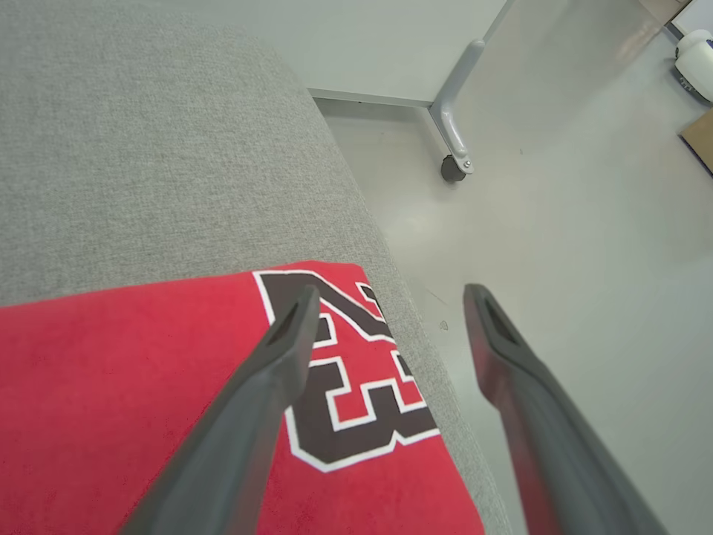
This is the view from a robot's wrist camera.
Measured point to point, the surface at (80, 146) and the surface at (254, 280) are 11.9 cm apart.
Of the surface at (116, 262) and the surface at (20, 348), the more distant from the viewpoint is the surface at (116, 262).
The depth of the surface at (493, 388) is 8.3 cm.
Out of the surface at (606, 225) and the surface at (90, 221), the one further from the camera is the surface at (606, 225).
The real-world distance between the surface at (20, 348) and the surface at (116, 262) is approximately 6.1 cm.
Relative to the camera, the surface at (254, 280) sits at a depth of 16.8 cm.
